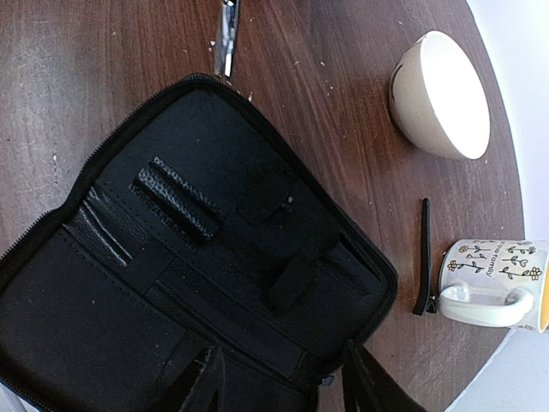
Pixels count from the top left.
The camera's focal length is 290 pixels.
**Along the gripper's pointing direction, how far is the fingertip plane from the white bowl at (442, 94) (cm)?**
The fingertips would draw even with the white bowl at (442, 94) after a forward move of 14.4 cm.

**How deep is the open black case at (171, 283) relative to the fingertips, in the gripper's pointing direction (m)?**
In the pointing direction, the distance still to close between the jaws and the open black case at (171, 283) is 0.060 m.

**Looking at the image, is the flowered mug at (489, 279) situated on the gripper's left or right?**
Measured against the claw, the flowered mug at (489, 279) lies right.

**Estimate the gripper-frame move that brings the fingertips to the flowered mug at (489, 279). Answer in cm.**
Measured from the fingertips in the end effector's frame, the flowered mug at (489, 279) lies 19.2 cm right, 6.2 cm down and 10.6 cm forward.

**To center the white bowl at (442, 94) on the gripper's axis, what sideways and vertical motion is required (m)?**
To center the white bowl at (442, 94) on the tool axis, the gripper moves 0.123 m right and 0.088 m up.

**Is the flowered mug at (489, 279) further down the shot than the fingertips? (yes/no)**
No.

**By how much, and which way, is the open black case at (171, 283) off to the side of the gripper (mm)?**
The side offset from the fingertips to the open black case at (171, 283) works out to 63 mm left.

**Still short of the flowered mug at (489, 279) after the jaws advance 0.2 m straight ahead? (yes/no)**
No

